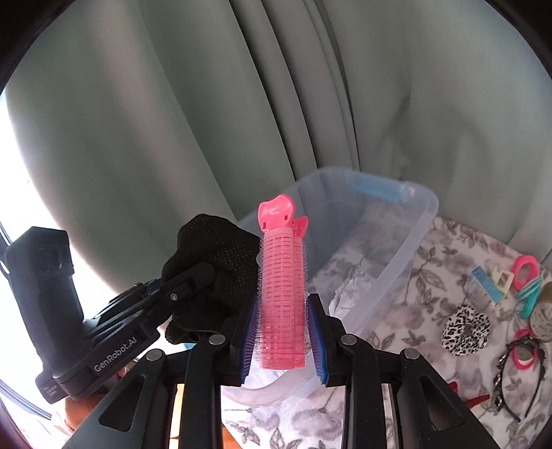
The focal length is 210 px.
1. What's the camera depth reading for the spot at pixel x=404, y=82, in centimetres? Return JSON.
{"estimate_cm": 22.7}
2. Distance of the floral cloth seen at x=407, y=331 relative to the spot at pixel x=290, y=227, in centimetres? Return JSON.
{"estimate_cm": 27.6}
3. Which one is farther, camera-wise: the spot at pixel x=362, y=345 or the spot at pixel x=216, y=402? Return JSON.
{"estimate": "spot at pixel x=362, y=345"}
